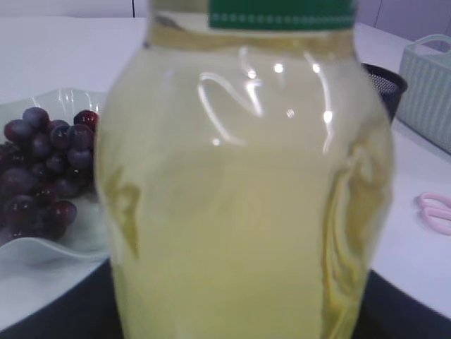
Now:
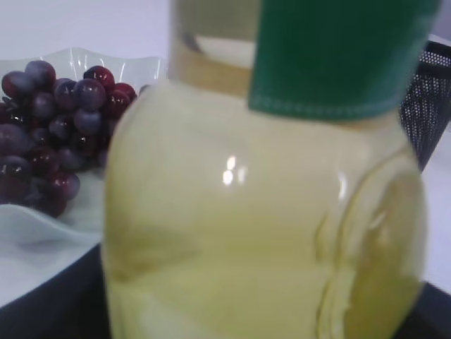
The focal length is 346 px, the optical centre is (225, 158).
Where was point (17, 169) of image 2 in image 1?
[25, 206]
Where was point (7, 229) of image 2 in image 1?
[21, 255]
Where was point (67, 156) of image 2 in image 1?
[63, 186]
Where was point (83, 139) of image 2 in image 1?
[76, 171]
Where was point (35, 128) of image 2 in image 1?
[34, 164]
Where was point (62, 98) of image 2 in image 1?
[57, 140]
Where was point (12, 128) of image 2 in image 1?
[18, 171]
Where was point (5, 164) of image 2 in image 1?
[15, 203]
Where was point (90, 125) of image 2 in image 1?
[82, 161]
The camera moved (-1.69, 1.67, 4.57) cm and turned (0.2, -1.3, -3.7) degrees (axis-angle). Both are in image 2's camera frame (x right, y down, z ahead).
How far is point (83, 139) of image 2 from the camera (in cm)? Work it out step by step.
In image 1: (76, 171)
Lens distortion: small
Without the rotation = (76, 171) rotated by (-0.2, 1.3, 3.7) degrees = (85, 163)
Parallax in y = 163 - 139 = 24 px
Pixels from centre = 163 - 158 = 5 px
Depth = (focal length * move down - pixels from centre * move ahead) / parallax = (346 * 1.67 - 5 * 4.57) / 24 = (577.82 - 22.85) / 24 = 554.97 / 24 = 23.1 cm
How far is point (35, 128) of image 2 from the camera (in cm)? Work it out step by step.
In image 1: (34, 164)
Lens distortion: small
Without the rotation = (34, 164) rotated by (-0.2, 1.3, 3.7) degrees = (44, 153)
Parallax in y = 153 - 128 = 25 px
Pixels from centre = 153 - 158 = -5 px
Depth = (focal length * move down - pixels from centre * move ahead) / parallax = (346 * 1.67 - (-5) * 4.57) / 25 = (577.82 - (-22.85)) / 25 = 600.67 / 25 = 24.0 cm
